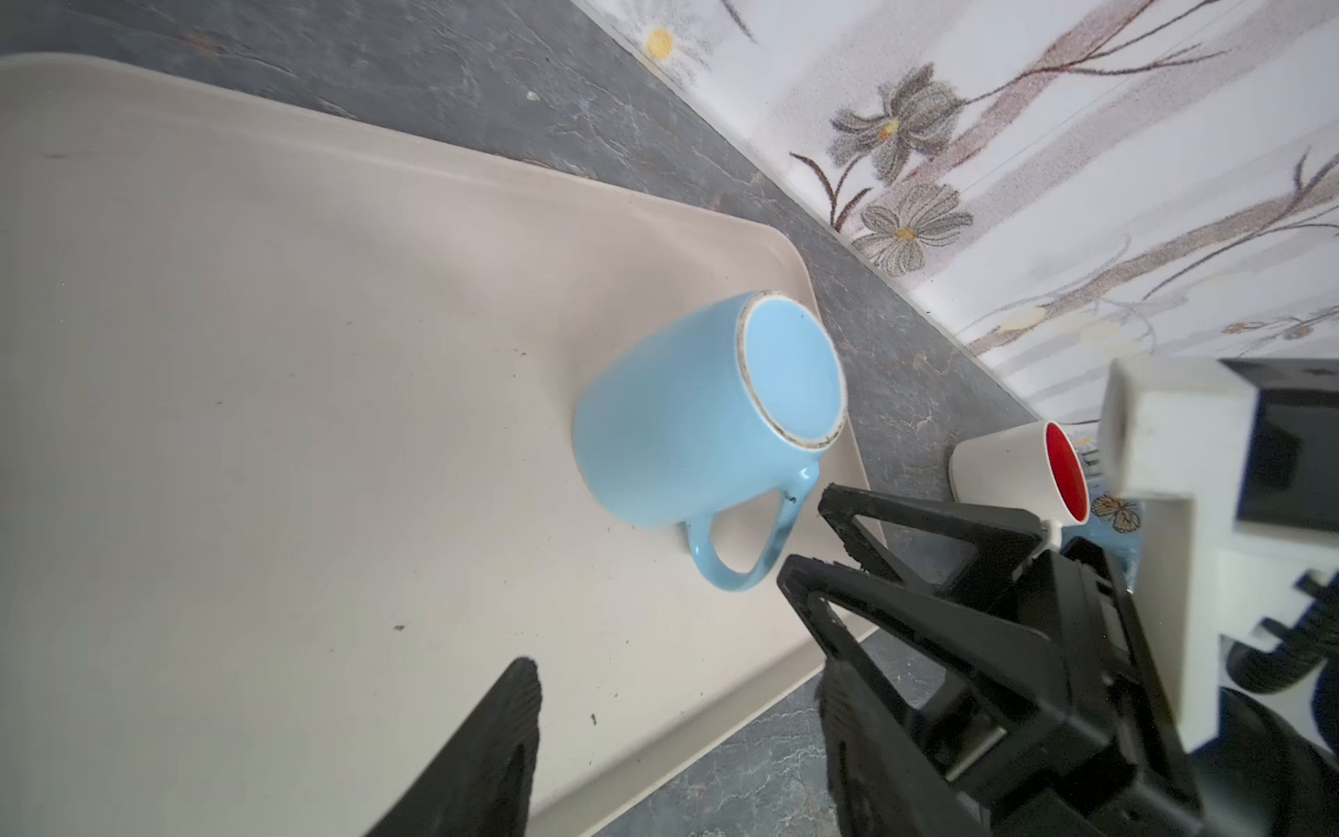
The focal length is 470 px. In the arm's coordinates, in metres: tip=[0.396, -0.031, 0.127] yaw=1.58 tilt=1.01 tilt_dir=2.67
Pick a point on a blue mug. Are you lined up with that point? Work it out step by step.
Blue mug: at (708, 423)
Where the gripper would land if lowered vertically: (503, 652)
Error right in the picture ~ 0.035 m
Error up in the picture ~ 0.069 m
Picture right, in the arm's axes = (cos(yaw), sin(yaw)) = (cos(1.58), sin(1.58)) = (-0.009, 1.000)
Picture up, in the arm's axes = (-sin(yaw), cos(yaw)) = (-1.000, -0.009)
Move = error right * picture right + error up * picture up = 0.035 * (-0.009, 1.000) + 0.069 * (-1.000, -0.009) = (-0.069, 0.034) m
Target = tip + move = (0.396, -0.031) + (-0.069, 0.034) = (0.327, 0.003) m
Distance to move = sqrt((-0.069)**2 + 0.034**2) = 0.077 m
Lined up (within 0.02 m)? 0.077 >= 0.02, so no
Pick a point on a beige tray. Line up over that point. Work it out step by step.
Beige tray: at (314, 312)
Where the gripper would land if lowered vertically: (503, 652)
Error right in the picture ~ -0.084 m
Error up in the picture ~ 0.110 m
Picture right, in the arm's axes = (cos(yaw), sin(yaw)) = (cos(1.58), sin(1.58)) = (-0.009, 1.000)
Picture up, in the arm's axes = (-sin(yaw), cos(yaw)) = (-1.000, -0.009)
Move = error right * picture right + error up * picture up = -0.084 * (-0.009, 1.000) + 0.110 * (-1.000, -0.009) = (-0.109, -0.085) m
Target = tip + move = (0.396, -0.031) + (-0.109, -0.085) = (0.287, -0.116) m
Distance to move = sqrt((-0.109)**2 + (-0.085)**2) = 0.138 m
Lined up to begin with (within 0.02 m)? 0.138 >= 0.02, so no
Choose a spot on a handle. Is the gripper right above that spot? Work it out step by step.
Handle: at (722, 577)
Where the gripper would land if lowered vertically: (503, 652)
Error right in the picture ~ 0.090 m
Error up in the picture ~ 0.027 m
Picture right, in the arm's axes = (cos(yaw), sin(yaw)) = (cos(1.58), sin(1.58)) = (-0.009, 1.000)
Picture up, in the arm's axes = (-sin(yaw), cos(yaw)) = (-1.000, -0.009)
Move = error right * picture right + error up * picture up = 0.090 * (-0.009, 1.000) + 0.027 * (-1.000, -0.009) = (-0.028, 0.090) m
Target = tip + move = (0.396, -0.031) + (-0.028, 0.090) = (0.368, 0.059) m
Distance to move = sqrt((-0.028)**2 + 0.090**2) = 0.094 m
Lined up (within 0.02 m)? 0.094 >= 0.02, so no
